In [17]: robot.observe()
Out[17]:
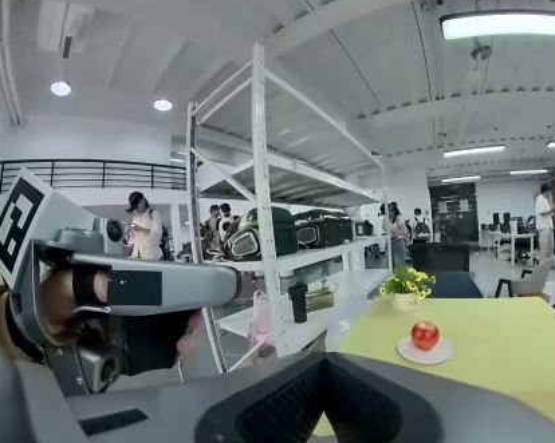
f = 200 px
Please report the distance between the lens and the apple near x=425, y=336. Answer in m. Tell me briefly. Looks like 0.38 m.
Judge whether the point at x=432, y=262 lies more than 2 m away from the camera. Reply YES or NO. NO
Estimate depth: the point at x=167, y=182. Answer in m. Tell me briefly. 6.48 m or so.
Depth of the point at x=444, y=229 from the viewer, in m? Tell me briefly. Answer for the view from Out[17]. About 4.66 m.
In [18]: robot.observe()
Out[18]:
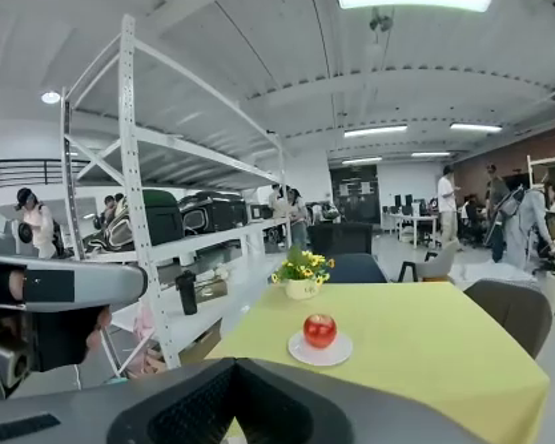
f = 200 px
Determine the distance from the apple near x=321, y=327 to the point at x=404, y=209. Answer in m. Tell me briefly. approx 5.78 m
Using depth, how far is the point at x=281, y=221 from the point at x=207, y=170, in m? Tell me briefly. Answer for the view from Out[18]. 1.01 m or so.
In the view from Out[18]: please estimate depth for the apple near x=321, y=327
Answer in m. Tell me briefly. Estimated at 0.43 m.
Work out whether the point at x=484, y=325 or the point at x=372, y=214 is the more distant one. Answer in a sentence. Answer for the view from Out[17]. The point at x=372, y=214 is further.
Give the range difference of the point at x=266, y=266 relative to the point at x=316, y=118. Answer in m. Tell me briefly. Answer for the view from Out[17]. Close to -0.52 m.
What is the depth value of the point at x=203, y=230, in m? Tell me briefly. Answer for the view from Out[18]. 1.06 m, roughly.
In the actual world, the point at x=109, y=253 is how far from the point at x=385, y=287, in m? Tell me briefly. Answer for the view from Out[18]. Best guess: 1.21 m.
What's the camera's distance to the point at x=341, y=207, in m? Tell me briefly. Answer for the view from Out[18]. Roughly 6.24 m.
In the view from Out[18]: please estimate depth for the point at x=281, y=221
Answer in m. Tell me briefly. 2.10 m or so.
